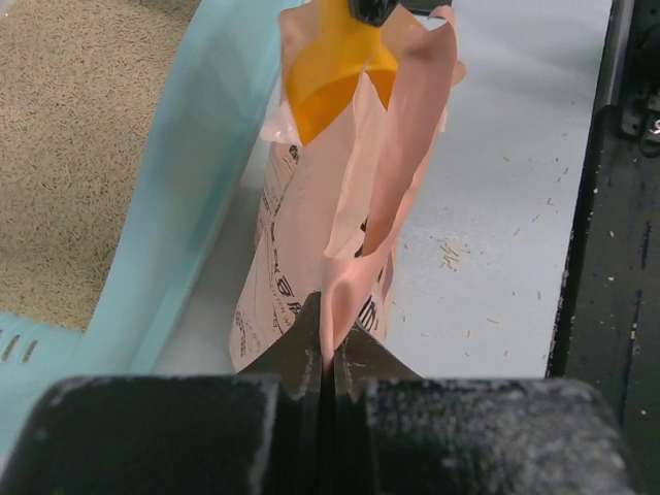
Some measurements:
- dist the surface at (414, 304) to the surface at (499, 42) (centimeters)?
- Approximately 30.2 centimeters.
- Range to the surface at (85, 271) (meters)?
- Estimated at 0.367 meters.
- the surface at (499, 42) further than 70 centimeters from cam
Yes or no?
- No
